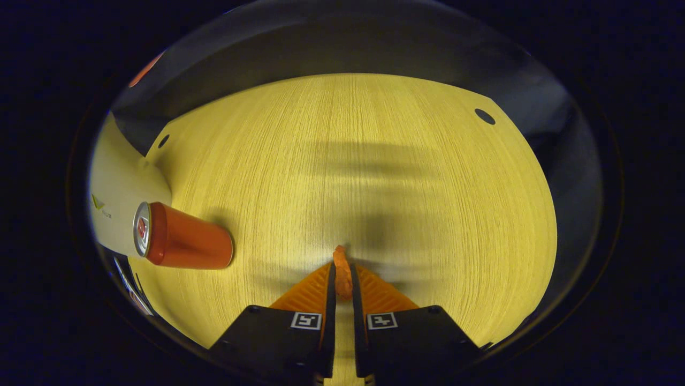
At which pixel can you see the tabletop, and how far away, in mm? x=374, y=161, 203 mm
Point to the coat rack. I don't see a coat rack.
